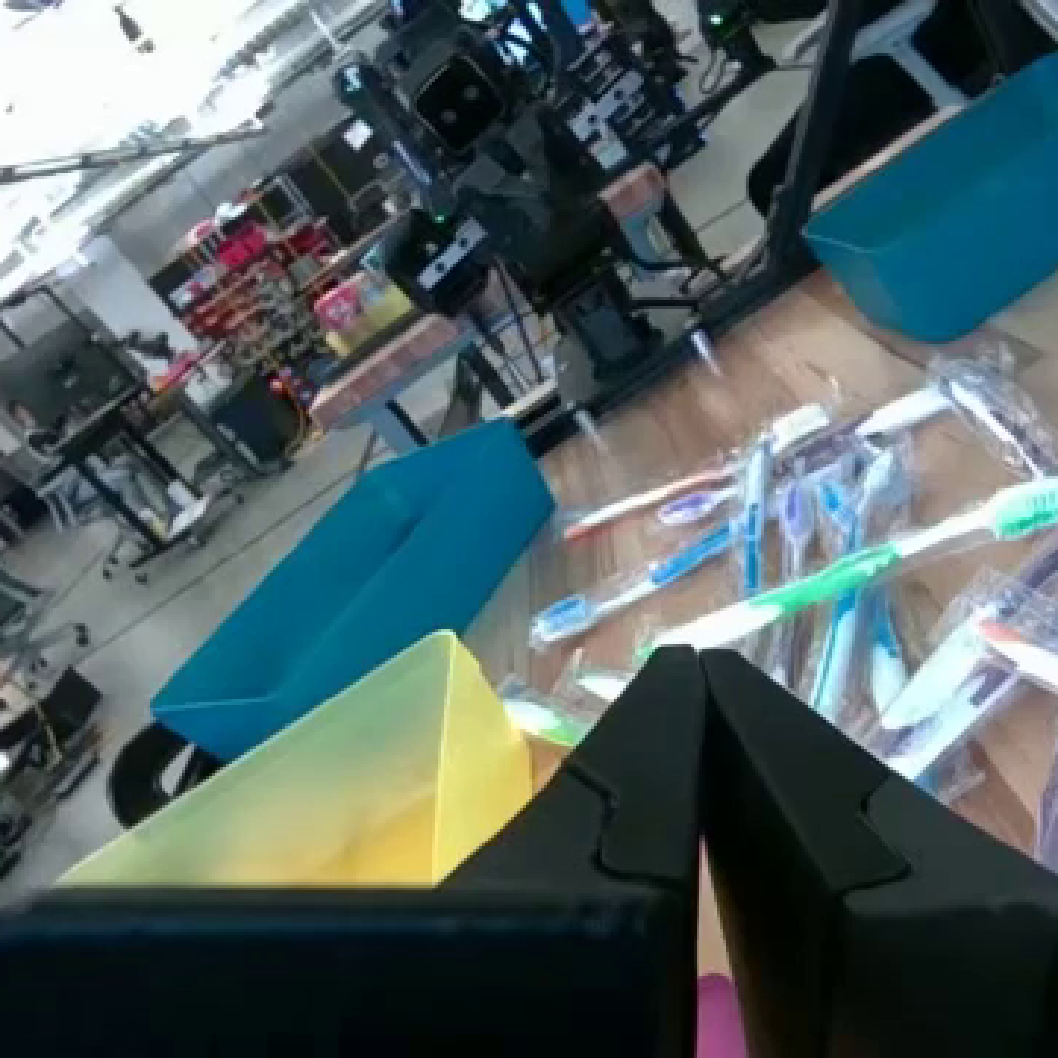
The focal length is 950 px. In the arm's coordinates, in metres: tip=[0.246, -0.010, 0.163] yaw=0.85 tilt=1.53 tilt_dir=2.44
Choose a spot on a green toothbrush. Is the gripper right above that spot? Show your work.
Green toothbrush: pixel (1027, 504)
Spot straight below the gripper: below the picture
Error right in the picture ~ 0.076 m
Error up in the picture ~ 0.224 m
Picture right, in the arm's axes = (cos(yaw), sin(yaw)) = (cos(0.85), sin(0.85)) = (0.660, 0.751)
Picture up, in the arm's axes = (-sin(yaw), cos(yaw)) = (-0.751, 0.660)
Move = error right * picture right + error up * picture up = 0.076 * (0.660, 0.751) + 0.224 * (-0.751, 0.660) = (-0.118, 0.205) m
Target = tip + move = (0.246, -0.010) + (-0.118, 0.205) = (0.128, 0.195) m
Length of the move = sqrt((-0.118)**2 + 0.205**2) = 0.237 m
Lined up (within 0.02 m)? 0.237 >= 0.02, so no
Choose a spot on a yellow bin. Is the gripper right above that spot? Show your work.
Yellow bin: pixel (380, 789)
Spot straight below the gripper: below the picture
Error right in the picture ~ -0.245 m
Error up in the picture ~ 0.297 m
Picture right, in the arm's axes = (cos(yaw), sin(yaw)) = (cos(0.85), sin(0.85)) = (0.660, 0.751)
Picture up, in the arm's axes = (-sin(yaw), cos(yaw)) = (-0.751, 0.660)
Move = error right * picture right + error up * picture up = -0.245 * (0.660, 0.751) + 0.297 * (-0.751, 0.660) = (-0.385, 0.012) m
Target = tip + move = (0.246, -0.010) + (-0.385, 0.012) = (-0.139, 0.002) m
Length of the move = sqrt((-0.385)**2 + 0.012**2) = 0.385 m
Lined up (within 0.02 m)? 0.385 >= 0.02, so no
